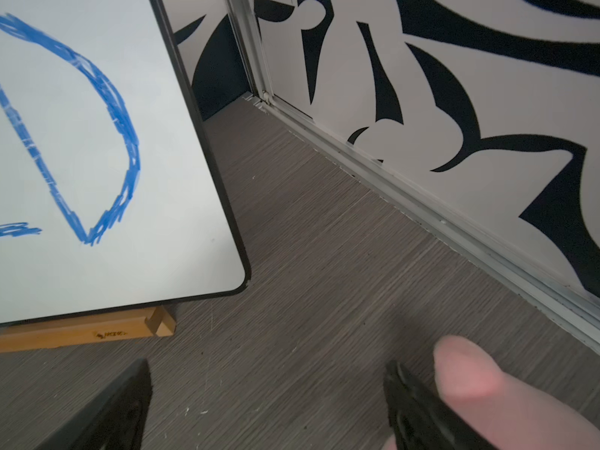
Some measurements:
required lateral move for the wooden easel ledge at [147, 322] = left
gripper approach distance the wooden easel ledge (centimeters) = 11
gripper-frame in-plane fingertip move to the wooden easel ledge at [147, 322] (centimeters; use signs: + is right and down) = (-13, 10)
